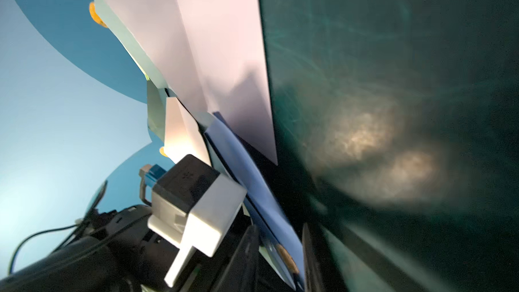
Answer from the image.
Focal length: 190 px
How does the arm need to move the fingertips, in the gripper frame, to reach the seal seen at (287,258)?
right by 0.7 centimeters; down by 4.6 centimeters; forward by 1.9 centimeters
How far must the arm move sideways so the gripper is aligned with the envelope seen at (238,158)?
left by 2.7 centimeters
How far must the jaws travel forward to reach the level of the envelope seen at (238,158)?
4.8 centimeters
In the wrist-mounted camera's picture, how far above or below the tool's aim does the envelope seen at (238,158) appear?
up by 1.2 centimeters
